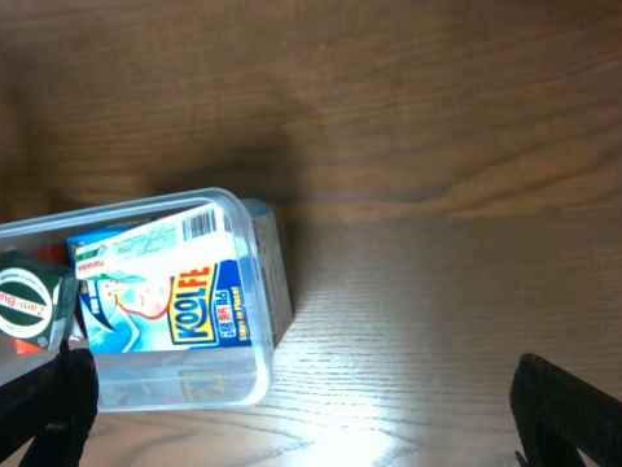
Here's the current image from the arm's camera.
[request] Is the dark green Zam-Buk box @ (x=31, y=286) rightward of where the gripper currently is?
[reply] Nope
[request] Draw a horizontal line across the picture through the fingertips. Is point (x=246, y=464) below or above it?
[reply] Below
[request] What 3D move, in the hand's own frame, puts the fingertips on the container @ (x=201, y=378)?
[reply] Left: 0.078 meters, then down: 0.160 meters, then forward: 0.169 meters
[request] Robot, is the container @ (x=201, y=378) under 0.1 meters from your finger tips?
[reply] Nope
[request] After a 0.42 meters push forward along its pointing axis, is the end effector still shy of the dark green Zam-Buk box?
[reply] Nope
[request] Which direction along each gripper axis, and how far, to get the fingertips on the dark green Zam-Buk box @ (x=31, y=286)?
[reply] Left: 0.209 meters, then down: 0.100 meters, then forward: 0.200 meters
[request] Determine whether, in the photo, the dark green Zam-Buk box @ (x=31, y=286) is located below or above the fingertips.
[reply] Above
